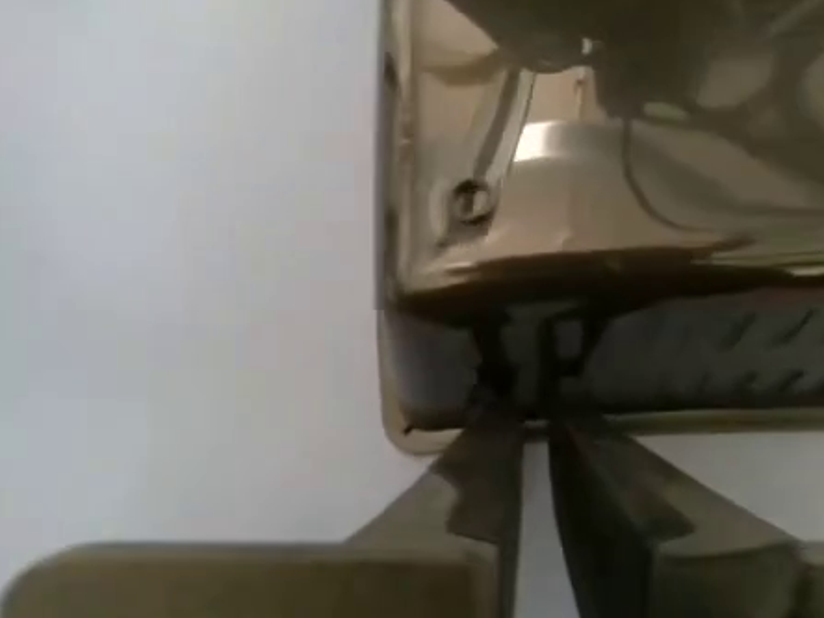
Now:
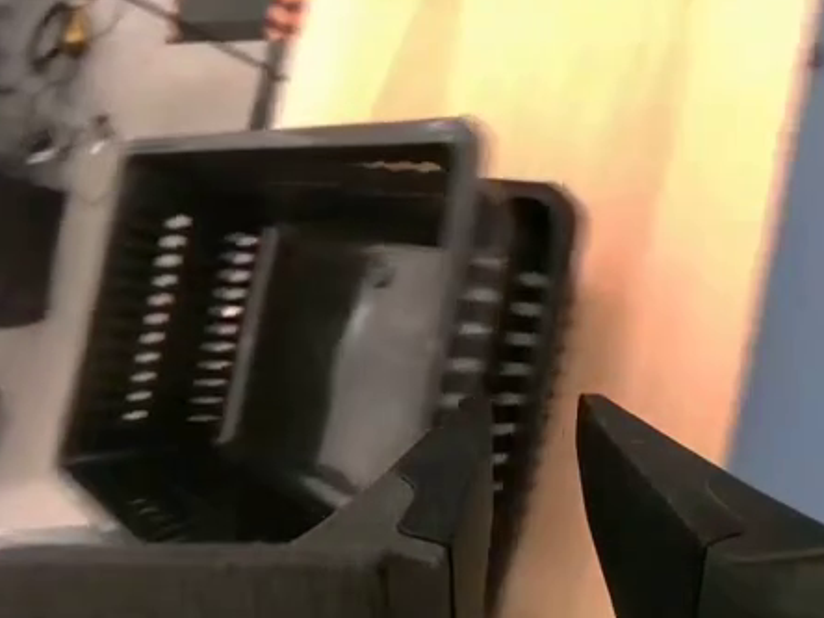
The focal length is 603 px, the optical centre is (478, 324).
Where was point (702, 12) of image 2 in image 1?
out of view
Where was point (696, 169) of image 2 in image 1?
out of view
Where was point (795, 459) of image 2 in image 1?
out of view
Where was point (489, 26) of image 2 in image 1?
out of view
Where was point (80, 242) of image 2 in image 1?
out of view
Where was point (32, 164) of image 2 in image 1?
out of view
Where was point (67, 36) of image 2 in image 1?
out of view
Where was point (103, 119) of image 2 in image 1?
out of view
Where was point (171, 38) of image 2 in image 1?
out of view
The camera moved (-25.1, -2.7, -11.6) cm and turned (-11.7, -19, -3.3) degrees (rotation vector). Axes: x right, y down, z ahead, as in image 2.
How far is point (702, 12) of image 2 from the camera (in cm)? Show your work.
Same point in image 1: out of view, so can't triangulate
Depth ≈ 18.6 cm
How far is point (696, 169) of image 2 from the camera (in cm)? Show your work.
Same point in image 1: out of view, so can't triangulate
Depth ≈ 18.2 cm
